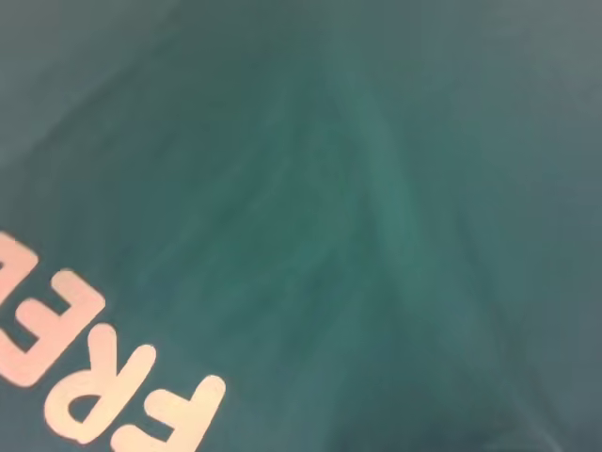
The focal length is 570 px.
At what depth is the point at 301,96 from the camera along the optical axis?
364 mm

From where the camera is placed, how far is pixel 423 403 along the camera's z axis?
0.268 meters

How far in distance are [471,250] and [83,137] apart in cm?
23.0

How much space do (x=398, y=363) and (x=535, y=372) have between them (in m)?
0.067

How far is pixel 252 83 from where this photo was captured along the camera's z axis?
1.201 ft

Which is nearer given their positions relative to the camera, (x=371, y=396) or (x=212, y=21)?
(x=371, y=396)

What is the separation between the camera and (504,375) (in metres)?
0.278

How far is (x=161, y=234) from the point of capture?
0.304 meters

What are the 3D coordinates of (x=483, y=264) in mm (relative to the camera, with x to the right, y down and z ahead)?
(96, 20, 310)

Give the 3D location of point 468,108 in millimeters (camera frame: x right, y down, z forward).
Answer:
(104, -77, 371)

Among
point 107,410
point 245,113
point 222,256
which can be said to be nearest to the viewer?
point 107,410

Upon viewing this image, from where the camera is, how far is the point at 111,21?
15.16 inches

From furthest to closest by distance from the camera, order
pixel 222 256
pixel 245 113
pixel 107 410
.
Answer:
1. pixel 245 113
2. pixel 222 256
3. pixel 107 410

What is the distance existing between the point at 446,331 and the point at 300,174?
0.120 meters

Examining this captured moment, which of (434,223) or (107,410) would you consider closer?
(107,410)

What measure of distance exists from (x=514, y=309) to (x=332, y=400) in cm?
10.8

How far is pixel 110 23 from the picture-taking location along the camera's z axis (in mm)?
384

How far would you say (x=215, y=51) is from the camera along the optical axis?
37.9cm

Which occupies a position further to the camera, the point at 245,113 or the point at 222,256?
the point at 245,113

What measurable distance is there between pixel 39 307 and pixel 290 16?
253 mm

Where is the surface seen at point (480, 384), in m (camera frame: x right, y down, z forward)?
(0.082, 0.075, 0.274)

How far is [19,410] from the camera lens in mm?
254

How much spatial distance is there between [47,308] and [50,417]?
5.3 centimetres
